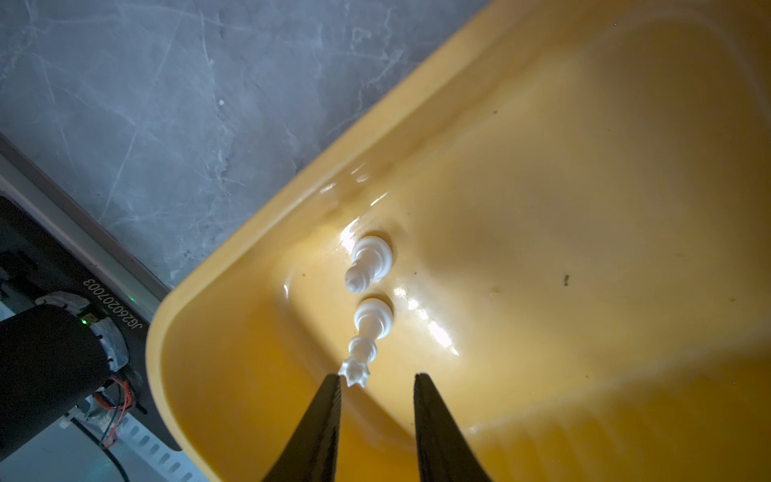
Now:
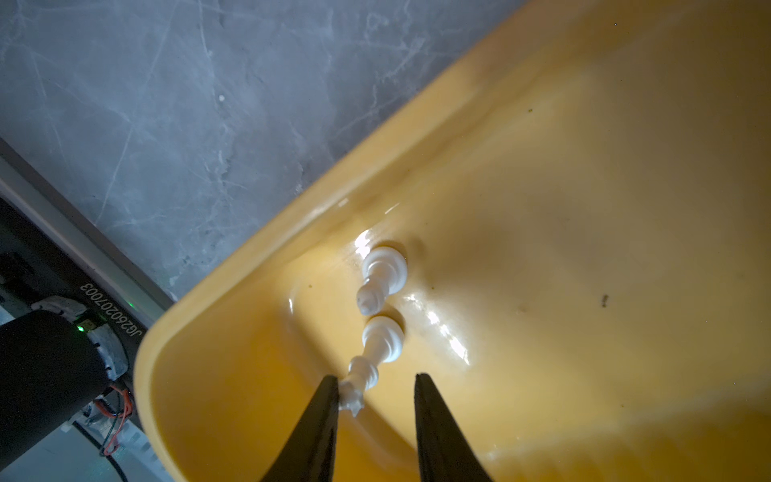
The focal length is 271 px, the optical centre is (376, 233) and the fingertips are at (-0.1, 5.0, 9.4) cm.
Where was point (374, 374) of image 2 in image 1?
[373, 350]
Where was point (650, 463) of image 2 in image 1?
[612, 428]
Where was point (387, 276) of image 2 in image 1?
[374, 261]
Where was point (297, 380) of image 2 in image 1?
[293, 365]
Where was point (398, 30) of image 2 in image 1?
[379, 42]
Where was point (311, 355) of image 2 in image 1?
[306, 341]
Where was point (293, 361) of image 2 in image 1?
[289, 346]
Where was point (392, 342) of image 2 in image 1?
[383, 320]
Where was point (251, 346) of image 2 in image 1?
[249, 330]
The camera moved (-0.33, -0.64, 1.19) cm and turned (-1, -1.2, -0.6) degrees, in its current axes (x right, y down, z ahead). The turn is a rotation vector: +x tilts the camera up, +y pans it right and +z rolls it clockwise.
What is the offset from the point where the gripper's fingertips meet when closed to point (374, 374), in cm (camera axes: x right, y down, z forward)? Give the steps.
Match in image 1: (373, 350)
Lens distortion: small
With the camera's turn undone = (373, 350) rotated by (1, 1.2, 0.6) degrees = (377, 344)
Disparity in y = 344 − 374 = -30 px
Pixels from centre = 344 − 233 = 111 px
Depth = (focal length × move down − pixels from centre × move ahead) ÷ disparity = (271 × (-0.64) − 111 × 1.19) ÷ (-30) = (-173.44 − 132.09) ÷ (-30) = -305.53 ÷ (-30) = 10.2 cm
Right of the camera ≈ -0.1 cm
Down from the camera ≈ 5.0 cm
From the fingertips = (right, down, depth) − fingertips = (-0.1, 5.0, 10.2) − (-0.1, 5.0, 9.4) = (0.0, 0.0, 0.8) cm
If I closed now, would that point be between the fingertips? maybe
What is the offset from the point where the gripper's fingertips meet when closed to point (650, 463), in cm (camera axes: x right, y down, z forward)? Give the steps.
Match in image 1: (612, 428)
Lens distortion: small
With the camera's turn undone = (612, 428) rotated by (1, 1.2, 0.6) degrees = (617, 427)
Disparity in y = 427 − 463 = -36 px
Pixels from centre = 427 − 233 = 194 px
Depth = (focal length × move down − pixels from centre × move ahead) ÷ disparity = (271 × (-0.64) − 194 × 1.19) ÷ (-36) = (-173.44 − 230.86) ÷ (-36) = -404.3 ÷ (-36) = 11.2 cm
Right of the camera ≈ 11.3 cm
Down from the camera ≈ 8.9 cm
From the fingertips = (right, down, depth) − fingertips = (11.3, 8.9, 11.2) − (-0.1, 5.0, 9.4) = (11.4, 3.9, 1.8) cm
If I closed now, would that point be between the fingertips? no
